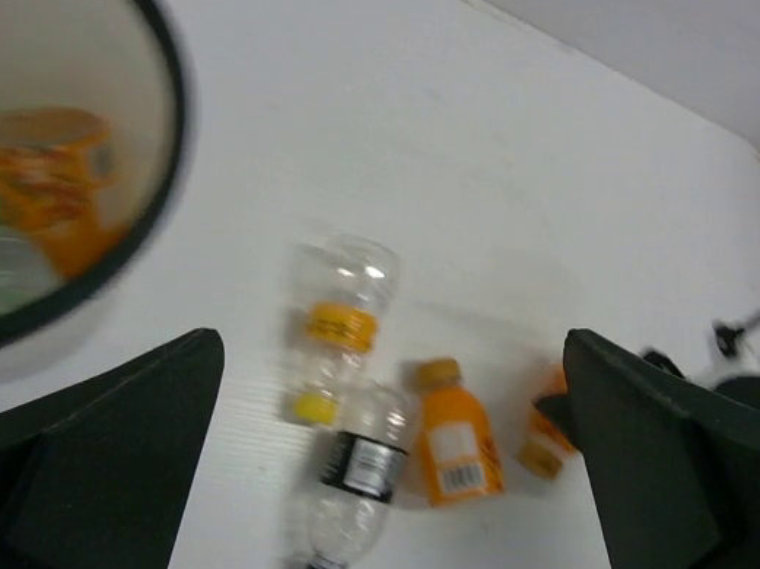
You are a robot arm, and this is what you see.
Q1. If the arm's fingers were set just wide enough for the yellow label at pixel (337, 324), would they be too narrow for the orange bottle at pixel (460, 463)?
A) no B) yes
A1. B) yes

Q2. If you moved each item into the custom-cut foam slot meant for the other, which would refuse to go in, the yellow label at pixel (337, 324) or the orange bottle at pixel (460, 463)?
A) the orange bottle B) the yellow label
A2. A) the orange bottle

Q3. If the yellow label at pixel (337, 324) tows the orange bottle at pixel (460, 463) behind it, which way is the pair heading in the image, left or right?
A) left B) right
A3. A) left

